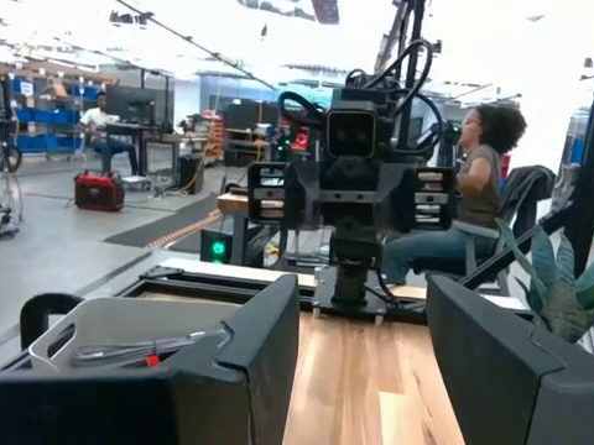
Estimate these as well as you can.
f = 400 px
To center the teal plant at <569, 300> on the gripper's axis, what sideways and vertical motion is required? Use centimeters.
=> Right by 25.4 centimetres, down by 18.0 centimetres
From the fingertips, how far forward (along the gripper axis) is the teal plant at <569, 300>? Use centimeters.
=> 30.1 centimetres
